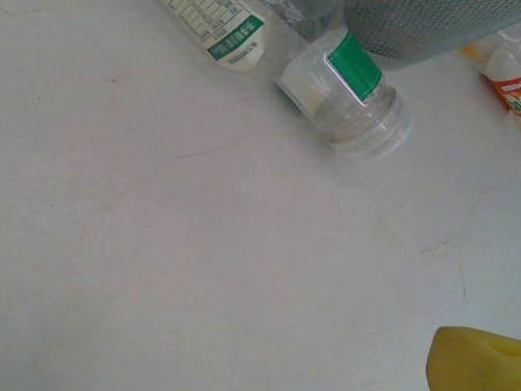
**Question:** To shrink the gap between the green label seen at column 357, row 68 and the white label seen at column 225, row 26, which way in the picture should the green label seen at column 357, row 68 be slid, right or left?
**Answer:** left

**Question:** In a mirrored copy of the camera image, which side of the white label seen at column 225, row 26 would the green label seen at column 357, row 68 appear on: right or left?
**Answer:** left

